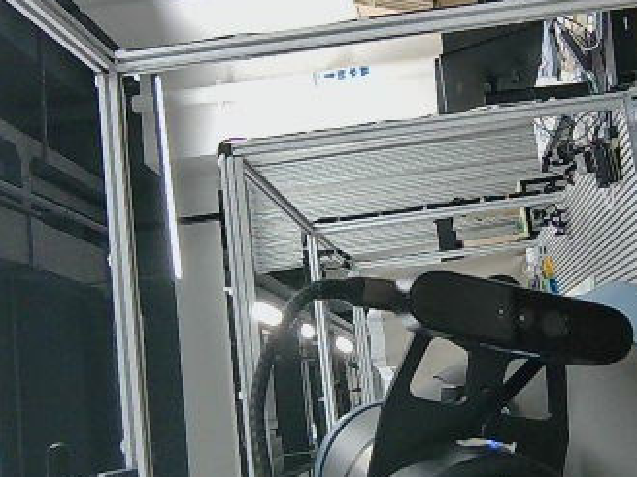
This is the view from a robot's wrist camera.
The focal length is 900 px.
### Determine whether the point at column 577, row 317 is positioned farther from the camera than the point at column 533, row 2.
No

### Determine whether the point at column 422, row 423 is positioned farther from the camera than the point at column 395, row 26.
No

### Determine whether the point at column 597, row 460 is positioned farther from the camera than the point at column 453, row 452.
Yes

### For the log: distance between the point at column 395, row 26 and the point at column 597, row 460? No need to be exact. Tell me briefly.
It's about 1154 mm.

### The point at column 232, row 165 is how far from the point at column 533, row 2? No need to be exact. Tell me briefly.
Approximately 941 mm.

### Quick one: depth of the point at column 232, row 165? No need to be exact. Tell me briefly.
2142 mm, roughly.

